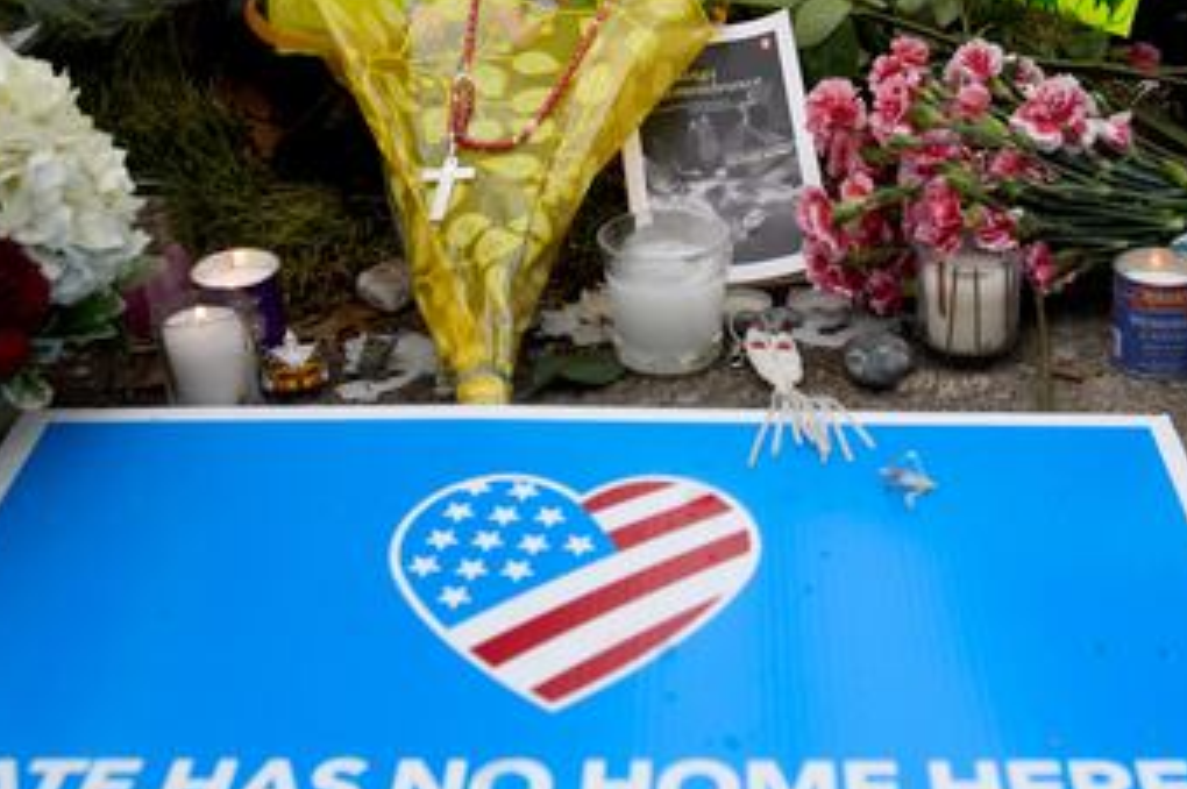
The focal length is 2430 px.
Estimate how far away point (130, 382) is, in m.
1.416
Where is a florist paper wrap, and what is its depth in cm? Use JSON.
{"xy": [511, 89], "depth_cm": 146.7}
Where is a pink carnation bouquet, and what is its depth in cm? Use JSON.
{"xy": [993, 172], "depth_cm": 140.1}
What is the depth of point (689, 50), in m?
1.486
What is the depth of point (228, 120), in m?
1.637
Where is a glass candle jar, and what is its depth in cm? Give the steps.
Pixel: (668, 288)
Edge pixels: (665, 375), (668, 207)
Size in pixels = √((668 − 665)² + (375 − 207)²) = 168 px
Real size ≈ 9.6 cm
Depth = focal length × real size / size in pixels = 2430 × 9.6 / 168 = 138.9 cm
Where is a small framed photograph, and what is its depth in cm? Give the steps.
Pixel: (734, 144)
Edge pixels: (731, 26), (741, 281)
Size in pixels = √((741 − 731)² + (281 − 26)²) = 255 px
Real size ≈ 15.8 cm
Depth = focal length × real size / size in pixels = 2430 × 15.8 / 255 = 150.6 cm
